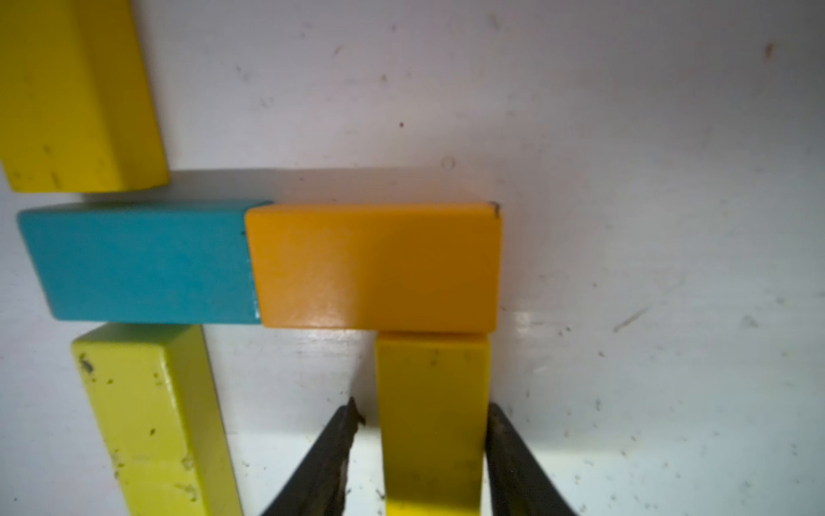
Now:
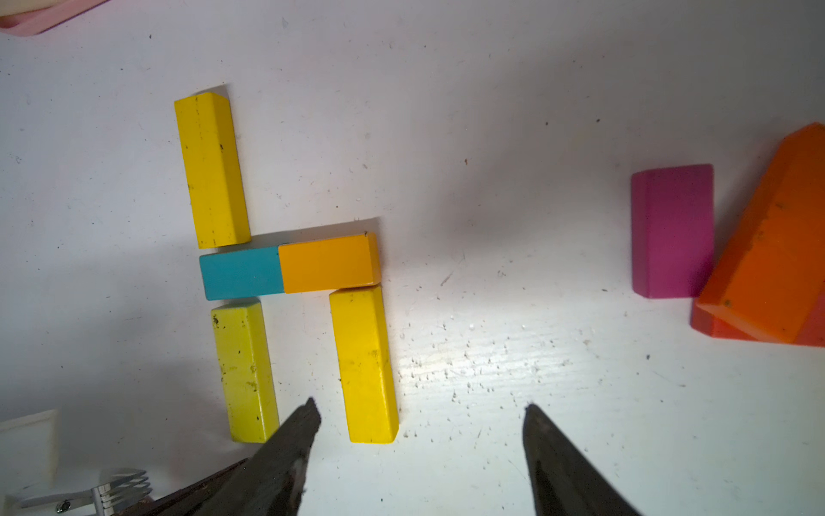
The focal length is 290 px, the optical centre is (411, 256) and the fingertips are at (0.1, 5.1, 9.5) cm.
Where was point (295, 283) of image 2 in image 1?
[290, 306]
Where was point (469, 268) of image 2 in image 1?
[688, 306]
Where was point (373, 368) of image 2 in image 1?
[463, 491]
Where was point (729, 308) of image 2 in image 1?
out of view
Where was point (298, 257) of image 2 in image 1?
[300, 245]
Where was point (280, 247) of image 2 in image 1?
[251, 214]
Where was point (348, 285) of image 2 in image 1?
[429, 327]
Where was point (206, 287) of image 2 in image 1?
[49, 290]
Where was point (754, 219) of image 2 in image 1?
out of view
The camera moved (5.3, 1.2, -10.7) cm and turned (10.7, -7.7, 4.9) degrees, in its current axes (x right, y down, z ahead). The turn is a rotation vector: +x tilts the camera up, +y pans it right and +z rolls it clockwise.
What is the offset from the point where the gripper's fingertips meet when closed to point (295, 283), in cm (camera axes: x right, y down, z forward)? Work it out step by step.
Same point in image 1: (290, 306)
Lens distortion: small
With the camera's turn undone = (290, 306) rotated by (-10.7, 7.7, -4.9) degrees = (335, 369)
Parallax in y = 369 - 283 = 86 px
Pixels from centre = 369 - 256 = 113 px
Depth = (focal length · move down - pixels from centre · move ahead) / parallax = (290 · 1.2 - 113 · (-10.7)) / 86 = (348 - (-1209.1)) / 86 = 1557.1 / 86 = 18.1 cm
Right of the camera = (x - centre x) · depth / focal length = (295 - 411) · 18.1 / 290 = -7.2 cm
Down from the camera = (y - centre y) · depth / focal length = (283 - 256) · 18.1 / 290 = 1.7 cm
Offset = (right, down, depth) - fingertips = (-7.2, 1.7, 18.1) - (0.1, 5.1, 9.5) = (-7.3, -3.4, 8.6) cm
Between the fingers? no
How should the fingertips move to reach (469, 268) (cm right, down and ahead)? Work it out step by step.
Same point in image 1: (688, 306)
Lens distortion: small
With the camera's turn undone = (688, 306) rotated by (-10.7, 7.7, -4.9) degrees = (798, 346)
Parallax in x = 798 - 469 = 329 px
Pixels from centre = 798 - 411 = 387 px
Depth = (focal length · move right - pixels from centre · move ahead) / parallax = (290 · 5.3 - 387 · (-10.7)) / 329 = (1537 - (-4140.9)) / 329 = 5677.9 / 329 = 17.3 cm
Right of the camera = (x - centre x) · depth / focal length = (469 - 411) · 17.3 / 290 = 3.5 cm
Down from the camera = (y - centre y) · depth / focal length = (268 - 256) · 17.3 / 290 = 0.7 cm
Offset = (right, down, depth) - fingertips = (3.5, 0.7, 17.3) - (0.1, 5.1, 9.5) = (3.4, -4.4, 7.8) cm
Between the fingers? no
